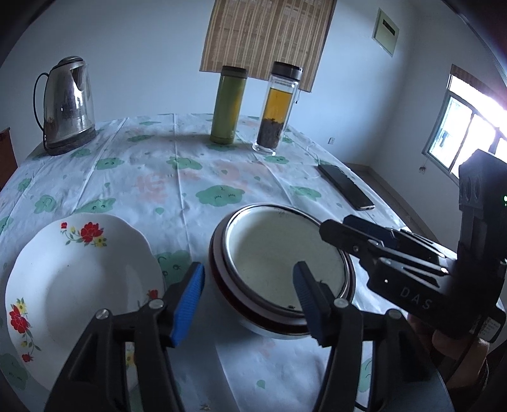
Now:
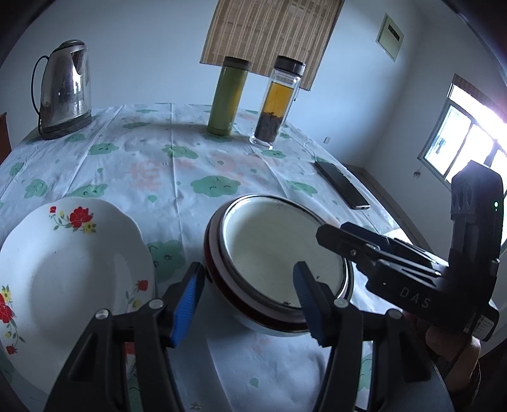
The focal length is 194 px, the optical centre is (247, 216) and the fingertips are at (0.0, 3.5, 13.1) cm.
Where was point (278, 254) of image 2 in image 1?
[281, 261]
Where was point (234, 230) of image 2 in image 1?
[237, 239]
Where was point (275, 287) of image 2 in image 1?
[278, 293]
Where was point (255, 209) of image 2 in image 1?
[257, 219]
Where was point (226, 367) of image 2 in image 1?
[233, 370]
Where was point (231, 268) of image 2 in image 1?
[234, 276]
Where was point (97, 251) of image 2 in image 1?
[109, 263]
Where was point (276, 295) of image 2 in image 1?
[280, 300]
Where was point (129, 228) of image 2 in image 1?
[138, 242]
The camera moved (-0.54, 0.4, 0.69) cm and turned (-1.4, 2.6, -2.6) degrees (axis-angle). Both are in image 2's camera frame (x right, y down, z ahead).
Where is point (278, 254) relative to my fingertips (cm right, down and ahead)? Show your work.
Match in image 1: (281, 261)
Lens distortion: small
Corrected for the turn = (281, 261) rotated by (1.4, -2.6, 2.6) degrees = (270, 257)
Parallax in x = 270 - 278 = -8 px, too small to triangulate
Estimated depth ~ 16.6 cm
Right of the camera = (x - centre x) * depth / focal length = (278 - 247) * 16.6 / 194 = 2.7 cm
Down from the camera = (y - centre y) * depth / focal length = (254 - 216) * 16.6 / 194 = 3.3 cm
From the fingertips = (right, down, depth) - fingertips = (2.7, 3.3, 16.6) - (0.0, 3.5, 13.1) = (2.7, -0.2, 3.5) cm
Between the fingers? no
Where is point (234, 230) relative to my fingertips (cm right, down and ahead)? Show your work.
Match in image 1: (237, 239)
Lens distortion: small
Corrected for the turn = (237, 239) rotated by (1.4, -2.6, 2.6) degrees = (227, 234)
Parallax in x = 227 - 234 = -7 px, too small to triangulate
Estimated depth ~ 15.2 cm
Right of the camera = (x - centre x) * depth / focal length = (234 - 247) * 15.2 / 194 = -1.0 cm
Down from the camera = (y - centre y) * depth / focal length = (230 - 216) * 15.2 / 194 = 1.1 cm
From the fingertips = (right, down, depth) - fingertips = (-1.0, 1.1, 15.2) - (0.0, 3.5, 13.1) = (-1.0, -2.4, 2.1) cm
Between the fingers? no
